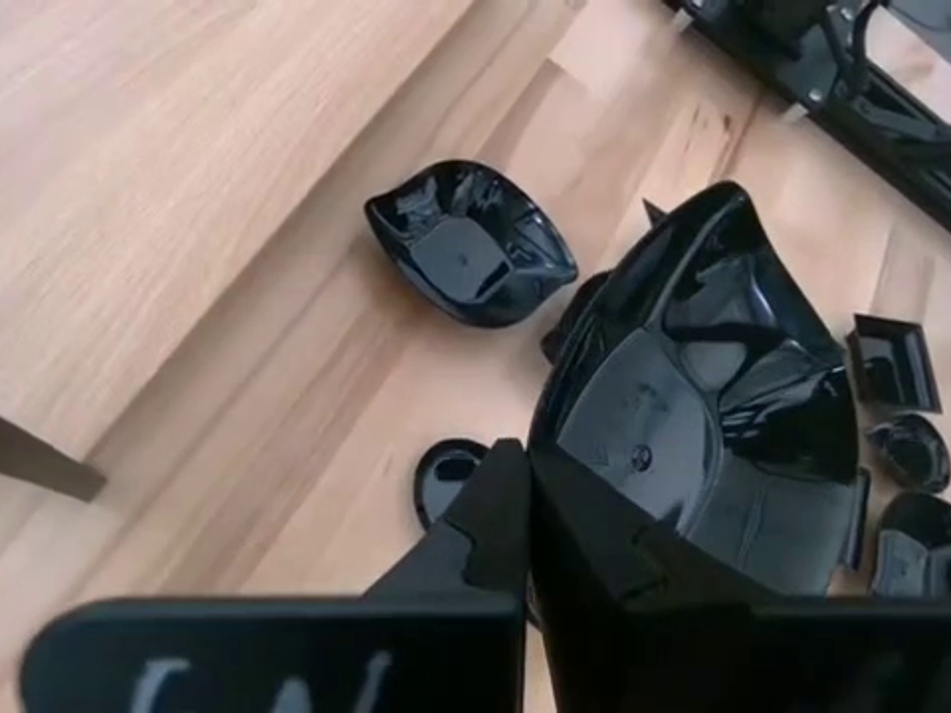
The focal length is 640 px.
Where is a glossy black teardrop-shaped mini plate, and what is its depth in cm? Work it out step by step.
Location: (472, 240)
Edge pixels: (418, 172), (529, 314)
Size in pixels = sqrt((529 - 418)**2 + (314 - 172)**2) = 180 px
Real size ~ 8.8 cm
Depth = focal length * real size / size in pixels = 640 * 8.8 / 180 = 31.3 cm
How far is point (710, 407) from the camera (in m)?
0.143
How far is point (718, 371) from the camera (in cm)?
14.1
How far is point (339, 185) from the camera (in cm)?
32.7
